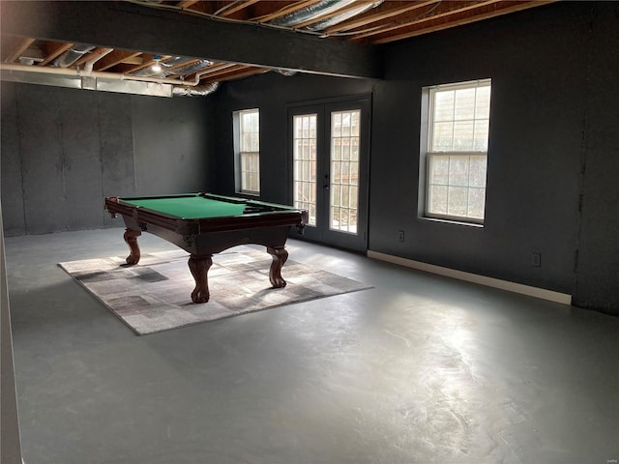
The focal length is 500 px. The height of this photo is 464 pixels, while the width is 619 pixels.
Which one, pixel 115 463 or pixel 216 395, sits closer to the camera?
pixel 115 463

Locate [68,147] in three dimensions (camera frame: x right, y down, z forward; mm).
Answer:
(-3917, -1374, 8133)

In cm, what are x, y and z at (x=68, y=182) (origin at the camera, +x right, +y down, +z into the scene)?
(-395, -81, 820)

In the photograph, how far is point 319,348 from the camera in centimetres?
346

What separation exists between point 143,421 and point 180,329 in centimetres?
134

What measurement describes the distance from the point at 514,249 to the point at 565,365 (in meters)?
1.83

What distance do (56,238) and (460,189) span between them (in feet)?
19.6

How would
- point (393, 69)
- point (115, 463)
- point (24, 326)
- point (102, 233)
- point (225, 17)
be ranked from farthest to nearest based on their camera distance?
point (102, 233)
point (393, 69)
point (225, 17)
point (24, 326)
point (115, 463)

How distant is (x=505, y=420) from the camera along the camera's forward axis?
8.29 ft

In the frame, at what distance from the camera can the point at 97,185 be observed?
848cm

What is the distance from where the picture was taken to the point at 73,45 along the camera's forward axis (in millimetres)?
5438

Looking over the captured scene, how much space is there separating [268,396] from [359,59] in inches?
165

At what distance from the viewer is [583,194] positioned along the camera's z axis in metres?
4.27

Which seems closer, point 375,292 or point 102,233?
point 375,292

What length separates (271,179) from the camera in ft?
26.5

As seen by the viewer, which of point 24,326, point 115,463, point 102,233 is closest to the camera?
point 115,463

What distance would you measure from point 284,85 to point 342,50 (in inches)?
87.1

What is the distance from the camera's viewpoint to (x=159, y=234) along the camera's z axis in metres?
4.79

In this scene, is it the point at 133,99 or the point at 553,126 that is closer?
the point at 553,126

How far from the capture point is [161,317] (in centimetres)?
405

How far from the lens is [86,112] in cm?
823

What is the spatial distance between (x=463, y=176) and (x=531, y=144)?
846 mm

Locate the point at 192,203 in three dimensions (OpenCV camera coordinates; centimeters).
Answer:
(-133, -33, 571)
